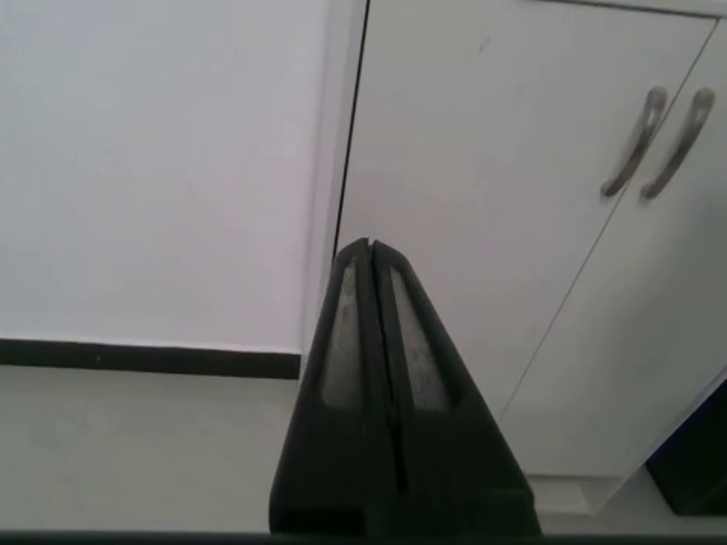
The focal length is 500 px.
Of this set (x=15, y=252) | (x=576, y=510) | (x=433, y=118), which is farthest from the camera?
(x=576, y=510)

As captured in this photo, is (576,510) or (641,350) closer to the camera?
(641,350)

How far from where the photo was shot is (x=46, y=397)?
2.546ft

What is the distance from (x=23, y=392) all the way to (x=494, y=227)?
785mm

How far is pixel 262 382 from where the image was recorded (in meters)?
0.871

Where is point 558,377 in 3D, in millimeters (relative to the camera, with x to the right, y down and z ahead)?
(217, 118, 571)

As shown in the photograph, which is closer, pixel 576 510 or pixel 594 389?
pixel 594 389

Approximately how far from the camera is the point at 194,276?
2.411 ft

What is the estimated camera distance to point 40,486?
0.684 meters

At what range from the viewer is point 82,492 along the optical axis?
27.21 inches

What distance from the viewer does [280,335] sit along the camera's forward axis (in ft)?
2.722

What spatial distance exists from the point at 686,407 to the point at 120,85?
2.582 feet

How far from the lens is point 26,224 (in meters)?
0.656

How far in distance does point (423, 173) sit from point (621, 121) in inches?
5.99

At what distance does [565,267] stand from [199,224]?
0.471m

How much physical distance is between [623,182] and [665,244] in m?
0.103

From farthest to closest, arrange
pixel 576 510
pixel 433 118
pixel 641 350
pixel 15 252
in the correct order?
pixel 576 510 > pixel 15 252 > pixel 641 350 > pixel 433 118

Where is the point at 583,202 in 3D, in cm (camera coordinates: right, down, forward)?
(18.3, -5.9, 42.8)

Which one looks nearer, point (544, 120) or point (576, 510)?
point (544, 120)

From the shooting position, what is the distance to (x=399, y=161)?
1.257 feet

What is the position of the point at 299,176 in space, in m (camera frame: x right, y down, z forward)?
(-0.086, -0.127, 0.653)

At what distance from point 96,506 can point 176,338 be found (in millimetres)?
269

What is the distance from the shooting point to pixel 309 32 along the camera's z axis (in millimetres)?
554
